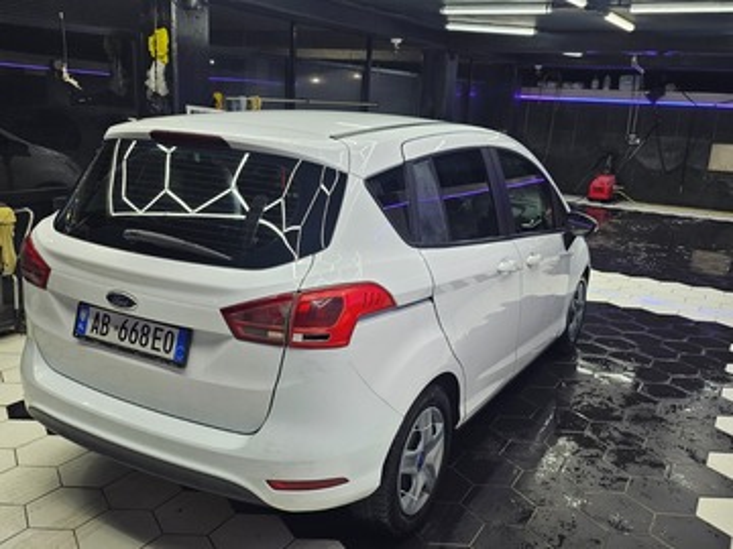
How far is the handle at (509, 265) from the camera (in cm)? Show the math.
Opposite edges: (497, 267), (518, 267)
Physical size ≈ 9.6 cm
Size in the image = 518 - 497 = 21 px
Focal length ≈ 680 px
Depth = focal length · physical size / size in the image = 680 · 9.6 / 21 = 310.9 cm
